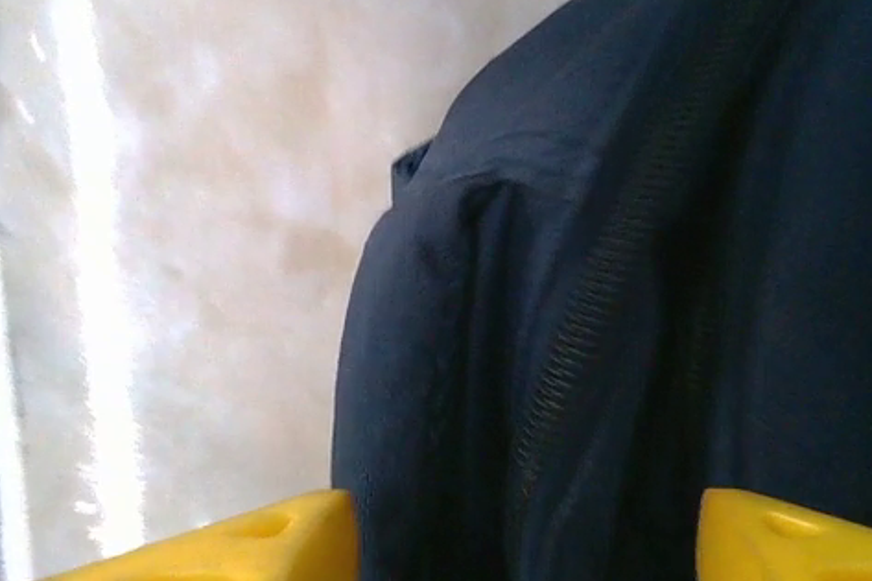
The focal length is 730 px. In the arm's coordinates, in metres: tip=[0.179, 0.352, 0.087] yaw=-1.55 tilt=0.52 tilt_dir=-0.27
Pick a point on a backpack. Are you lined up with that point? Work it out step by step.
Backpack: at (841, 172)
Going straight down, the gripper lands at: (473, 422)
Error right in the picture ≈ 0.050 m
Error up in the picture ≈ 0.048 m
Picture right, in the arm's axes = (cos(yaw), sin(yaw)) = (cos(-1.55), sin(-1.55)) = (0.021, -1.000)
Picture up, in the arm's axes = (-sin(yaw), cos(yaw)) = (1.000, 0.021)
Move = error right * picture right + error up * picture up = 0.050 * (0.021, -1.000) + 0.048 * (1.000, 0.021) = (0.049, -0.049) m
New position = tip + move = (0.179, 0.352) + (0.049, -0.049) = (0.228, 0.303) m
Length of the move = sqrt(0.049^2 + (-0.049)^2) = 0.069 m
Lined up (within 0.02 m)? 0.069 >= 0.02, so no
